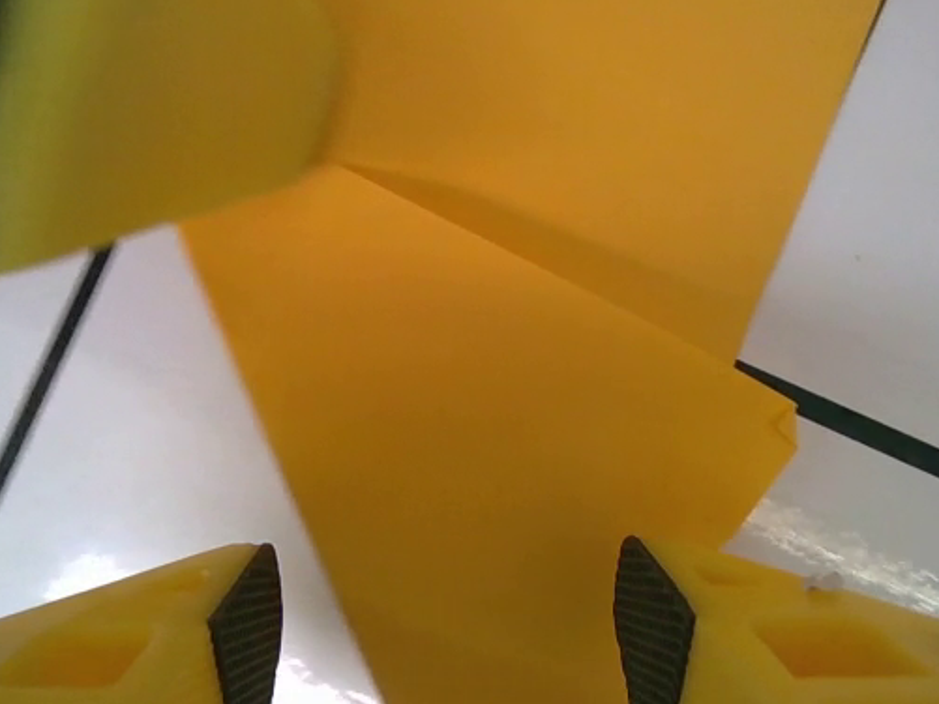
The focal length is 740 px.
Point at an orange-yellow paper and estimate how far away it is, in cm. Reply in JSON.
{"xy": [484, 319], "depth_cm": 11.9}
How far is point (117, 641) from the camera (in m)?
0.070
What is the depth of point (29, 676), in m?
0.065
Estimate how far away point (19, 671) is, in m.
0.064
